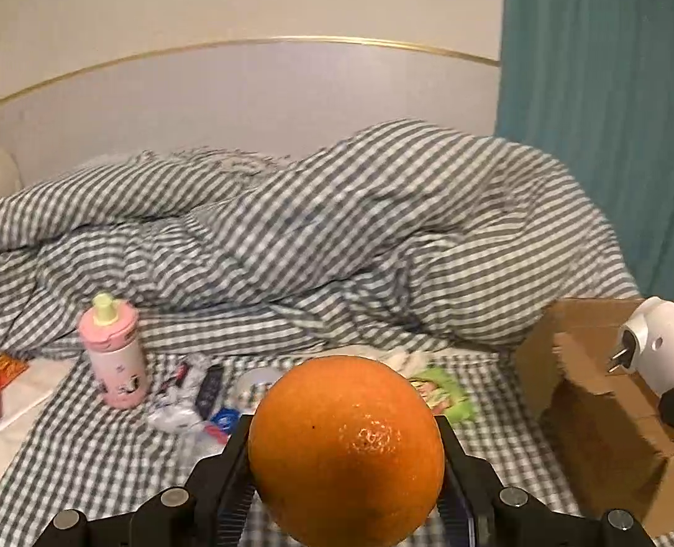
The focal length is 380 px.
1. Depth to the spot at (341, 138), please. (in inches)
It's roughly 51.6 inches from the lens.
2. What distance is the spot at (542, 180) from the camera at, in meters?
About 0.625 meters from the camera.
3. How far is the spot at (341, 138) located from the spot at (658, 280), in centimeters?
~196.3 centimeters
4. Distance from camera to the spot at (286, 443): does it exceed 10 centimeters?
nope
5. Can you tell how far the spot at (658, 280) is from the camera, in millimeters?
That's 1682 millimeters.
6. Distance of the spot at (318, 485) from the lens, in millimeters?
It's 75 millimeters away.
